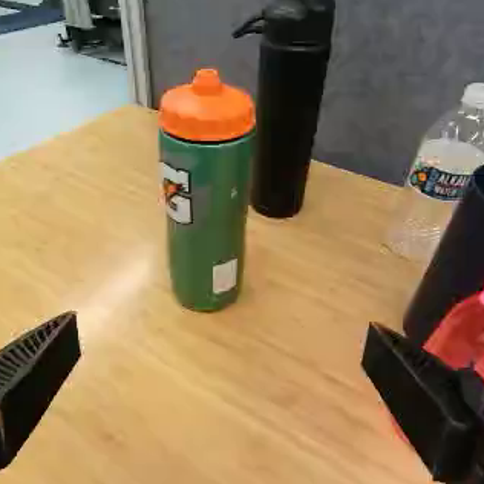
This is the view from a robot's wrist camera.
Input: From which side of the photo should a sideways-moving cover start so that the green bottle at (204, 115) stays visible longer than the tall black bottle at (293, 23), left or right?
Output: Right.
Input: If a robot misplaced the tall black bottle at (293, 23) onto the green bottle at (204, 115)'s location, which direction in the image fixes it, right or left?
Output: Right.
